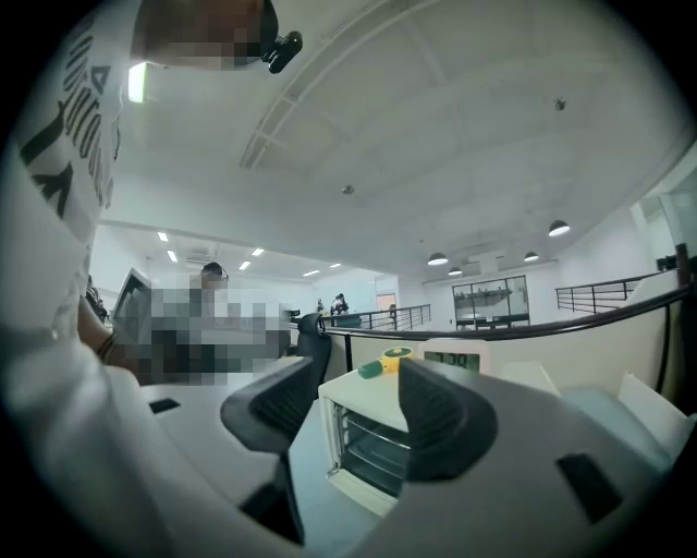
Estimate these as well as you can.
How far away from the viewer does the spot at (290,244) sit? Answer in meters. 2.75
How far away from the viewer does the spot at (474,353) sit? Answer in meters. 0.24
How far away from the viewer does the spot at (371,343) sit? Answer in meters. 0.96
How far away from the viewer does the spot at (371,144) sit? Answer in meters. 2.21
